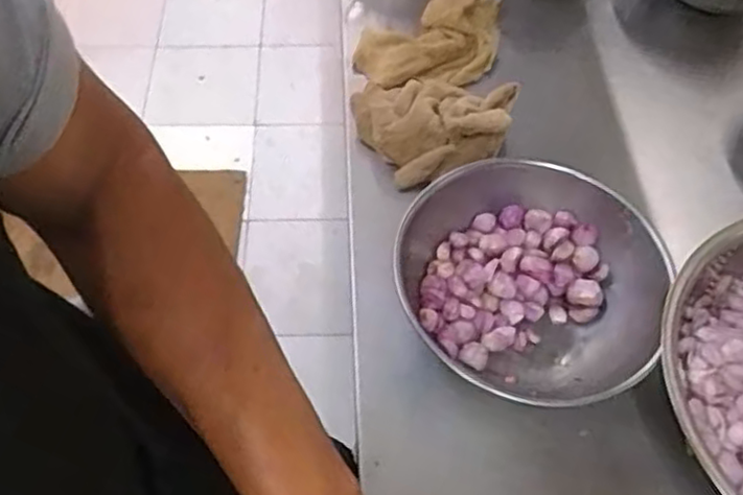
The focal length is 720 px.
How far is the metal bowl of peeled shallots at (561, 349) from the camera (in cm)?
61.7
